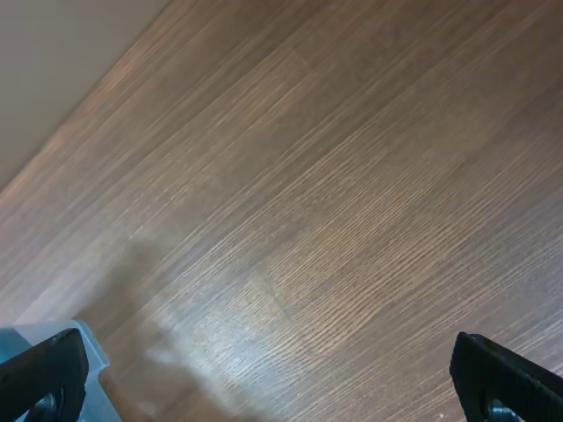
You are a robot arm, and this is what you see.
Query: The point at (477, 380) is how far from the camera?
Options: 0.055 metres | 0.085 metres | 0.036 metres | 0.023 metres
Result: 0.085 metres
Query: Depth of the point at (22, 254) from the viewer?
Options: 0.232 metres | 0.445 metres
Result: 0.445 metres
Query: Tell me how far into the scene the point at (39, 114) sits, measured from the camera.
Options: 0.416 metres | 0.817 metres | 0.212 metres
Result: 0.416 metres
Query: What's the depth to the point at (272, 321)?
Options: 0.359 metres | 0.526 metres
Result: 0.359 metres
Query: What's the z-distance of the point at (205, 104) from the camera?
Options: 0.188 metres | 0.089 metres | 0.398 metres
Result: 0.398 metres
